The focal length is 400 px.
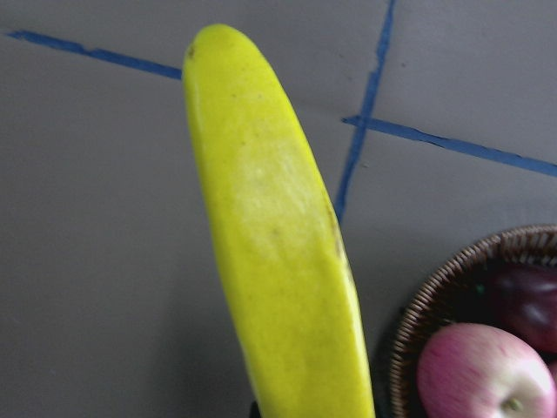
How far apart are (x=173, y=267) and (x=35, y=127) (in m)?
0.195

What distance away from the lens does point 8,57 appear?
0.400 metres

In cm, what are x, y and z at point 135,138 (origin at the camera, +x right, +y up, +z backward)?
(-13.5, 6.4, -37.8)

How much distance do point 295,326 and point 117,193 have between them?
0.302 m

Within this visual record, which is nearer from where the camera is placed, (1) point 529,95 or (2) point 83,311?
(1) point 529,95

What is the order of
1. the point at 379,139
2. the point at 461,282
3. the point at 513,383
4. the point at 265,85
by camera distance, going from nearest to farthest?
the point at 265,85
the point at 513,383
the point at 461,282
the point at 379,139

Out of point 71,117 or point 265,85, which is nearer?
point 265,85

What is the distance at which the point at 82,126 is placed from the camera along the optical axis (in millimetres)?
384

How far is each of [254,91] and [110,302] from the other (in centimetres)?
30.2

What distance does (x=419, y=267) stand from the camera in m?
0.339

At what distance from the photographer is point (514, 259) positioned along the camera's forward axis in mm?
323

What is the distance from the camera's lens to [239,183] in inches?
4.91

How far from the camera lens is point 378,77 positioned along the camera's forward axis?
1.173 ft

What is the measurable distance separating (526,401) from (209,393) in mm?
241

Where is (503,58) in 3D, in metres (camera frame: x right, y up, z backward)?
(0.194, 0.129, -0.347)

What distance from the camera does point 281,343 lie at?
4.75 inches

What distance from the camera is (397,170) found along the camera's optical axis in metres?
0.349

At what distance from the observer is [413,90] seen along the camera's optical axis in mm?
353

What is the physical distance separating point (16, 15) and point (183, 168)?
239 millimetres

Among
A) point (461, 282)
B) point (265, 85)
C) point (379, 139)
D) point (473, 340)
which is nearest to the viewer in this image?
point (265, 85)

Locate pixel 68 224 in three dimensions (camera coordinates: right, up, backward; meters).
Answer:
(-0.198, -0.016, -0.377)

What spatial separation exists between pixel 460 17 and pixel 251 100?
12.16 inches

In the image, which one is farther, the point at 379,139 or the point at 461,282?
the point at 379,139
